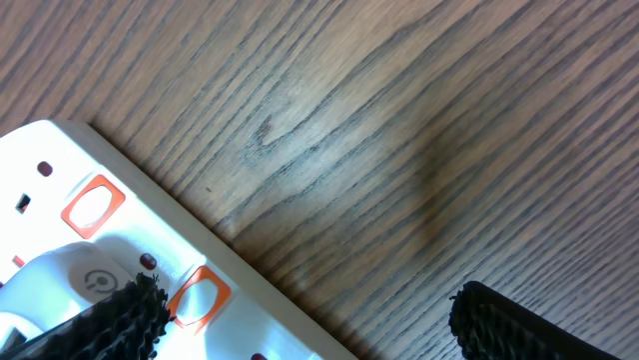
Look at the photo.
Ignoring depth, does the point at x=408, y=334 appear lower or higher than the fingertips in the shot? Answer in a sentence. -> In the shot, the point at x=408, y=334 appears lower than the fingertips.
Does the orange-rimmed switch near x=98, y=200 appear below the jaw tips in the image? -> No.
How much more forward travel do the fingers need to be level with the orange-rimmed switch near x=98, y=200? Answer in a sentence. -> Only counting the approach direction, the orange-rimmed switch near x=98, y=200 is forward of the fingertip plane by 0.035 m.
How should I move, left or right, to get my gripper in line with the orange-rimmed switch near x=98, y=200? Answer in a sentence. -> The lateral correction needed for the orange-rimmed switch near x=98, y=200 is to the left.
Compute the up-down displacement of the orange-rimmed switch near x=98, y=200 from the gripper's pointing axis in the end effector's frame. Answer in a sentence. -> In the eye-in-hand camera, the up/down gap between the gripper's aim and the orange-rimmed switch near x=98, y=200 is 0.013 m up.
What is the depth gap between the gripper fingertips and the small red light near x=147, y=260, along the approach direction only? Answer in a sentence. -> The axial distance from the jaws to the small red light near x=147, y=260 is 0.023 m.
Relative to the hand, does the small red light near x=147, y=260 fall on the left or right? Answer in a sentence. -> Aligning the TCP with the small red light near x=147, y=260 requires a shift to the left.
